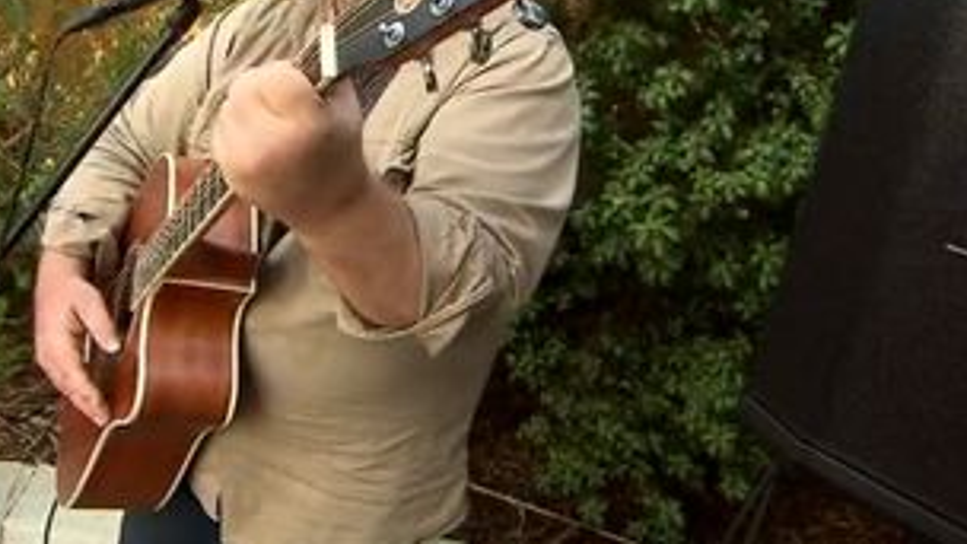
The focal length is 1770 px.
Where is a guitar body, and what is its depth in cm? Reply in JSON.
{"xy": [163, 357], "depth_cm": 168.1}
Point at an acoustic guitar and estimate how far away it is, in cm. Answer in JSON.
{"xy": [217, 233], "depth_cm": 165.9}
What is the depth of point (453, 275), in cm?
141.0
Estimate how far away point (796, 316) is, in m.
1.93
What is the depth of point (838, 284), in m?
1.85
